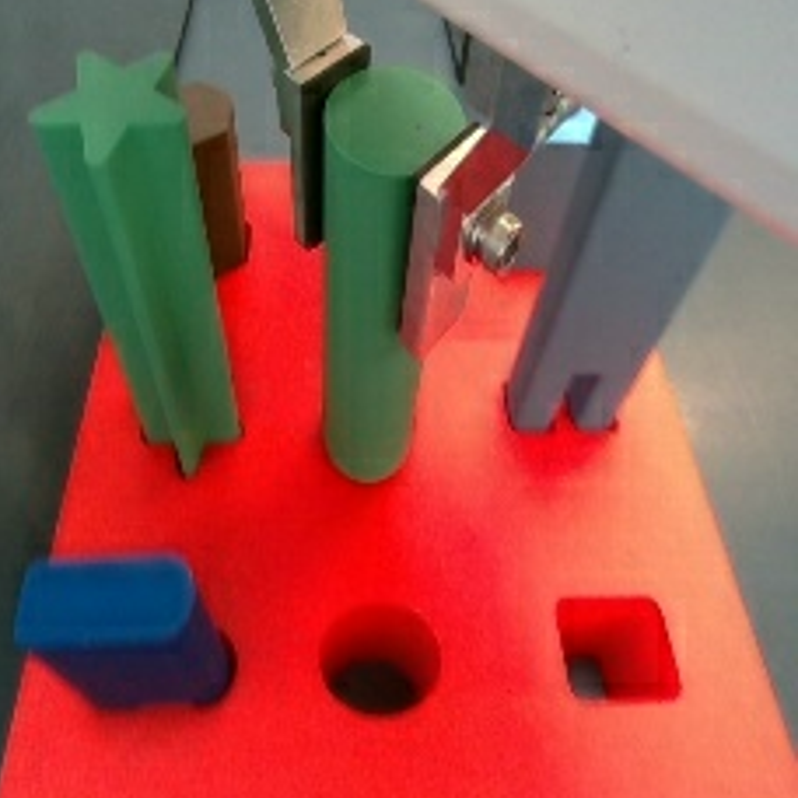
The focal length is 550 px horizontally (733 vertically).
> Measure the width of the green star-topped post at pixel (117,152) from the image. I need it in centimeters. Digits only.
3.3
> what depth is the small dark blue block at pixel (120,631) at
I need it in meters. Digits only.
0.122
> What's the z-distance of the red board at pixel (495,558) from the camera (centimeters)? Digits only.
18.5
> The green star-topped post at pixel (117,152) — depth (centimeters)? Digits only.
12.0
